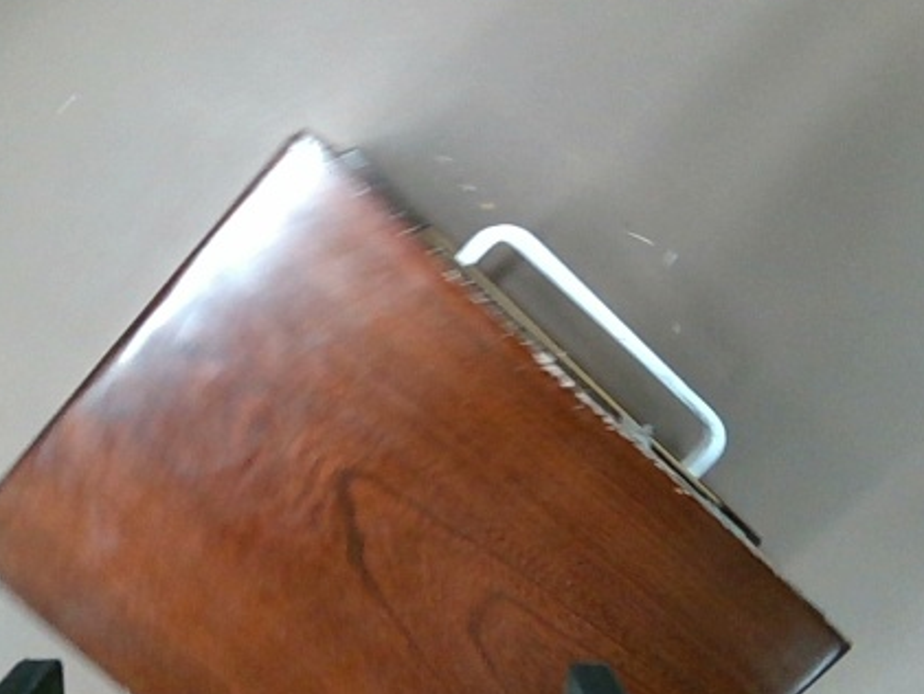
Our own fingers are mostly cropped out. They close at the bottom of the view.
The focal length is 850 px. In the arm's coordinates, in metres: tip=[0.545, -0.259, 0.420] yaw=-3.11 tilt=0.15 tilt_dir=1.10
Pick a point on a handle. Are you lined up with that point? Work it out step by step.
Handle: at (523, 242)
Spot straight below the gripper: (383, 395)
Error right in the picture ≈ 0.081 m
Error up in the picture ≈ 0.048 m
Picture right, in the arm's axes = (cos(yaw), sin(yaw)) = (cos(-3.11), sin(-3.11)) = (-1.000, -0.032)
Picture up, in the arm's axes = (-sin(yaw), cos(yaw)) = (0.032, -1.000)
Move = error right · picture right + error up · picture up = 0.081 · (-1.000, -0.032) + 0.048 · (0.032, -1.000) = (-0.079, -0.051) m
Goal = tip + move = (0.545, -0.259) + (-0.079, -0.051) = (0.466, -0.310) m
Length of the move = √((-0.079)² + (-0.051)²) = 0.094 m
Lined up (within 0.02 m)? 0.094 ≥ 0.02, so no
